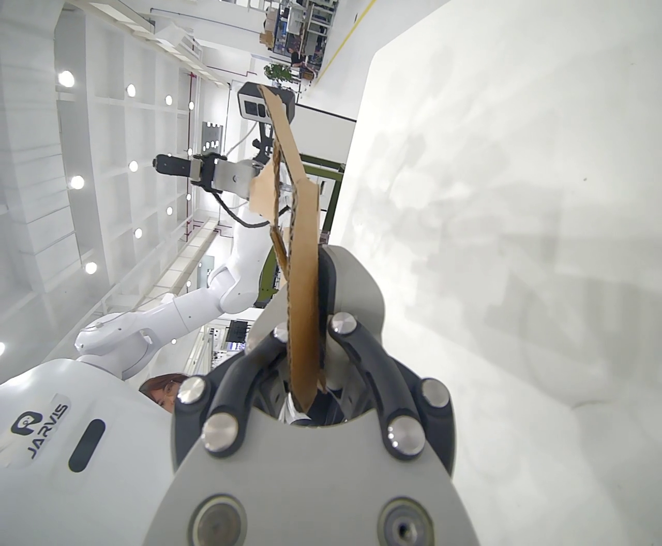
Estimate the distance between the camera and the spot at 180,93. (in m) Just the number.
6.0

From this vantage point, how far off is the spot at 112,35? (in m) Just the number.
3.9

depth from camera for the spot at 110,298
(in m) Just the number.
4.5

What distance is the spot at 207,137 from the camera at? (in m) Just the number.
6.3

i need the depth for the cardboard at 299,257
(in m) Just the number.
0.1

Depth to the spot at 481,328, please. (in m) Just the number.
0.2

